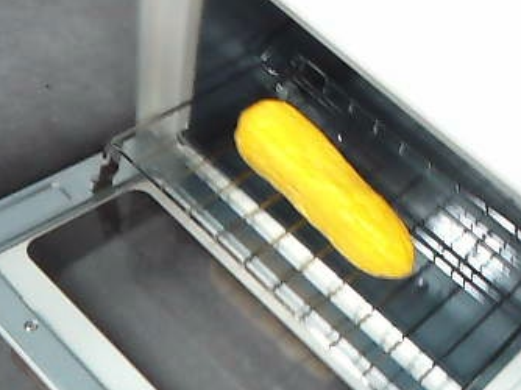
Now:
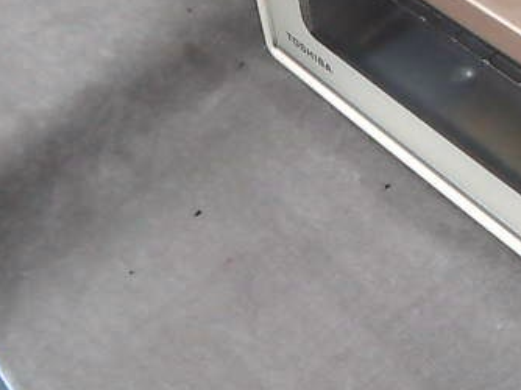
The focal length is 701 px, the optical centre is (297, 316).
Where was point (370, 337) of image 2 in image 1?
out of view
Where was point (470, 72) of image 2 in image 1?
hidden
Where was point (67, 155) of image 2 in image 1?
out of view
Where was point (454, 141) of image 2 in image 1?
[312, 248]
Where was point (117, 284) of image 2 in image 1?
out of view
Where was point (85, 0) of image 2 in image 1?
out of view
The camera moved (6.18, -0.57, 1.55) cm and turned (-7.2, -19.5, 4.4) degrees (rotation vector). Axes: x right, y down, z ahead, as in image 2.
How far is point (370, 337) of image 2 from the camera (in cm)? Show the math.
Same point in image 1: out of view, so can't triangulate
Depth ≈ 40.4 cm
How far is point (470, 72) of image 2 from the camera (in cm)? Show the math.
Same point in image 1: hidden, so can't triangulate
Depth ≈ 41.8 cm
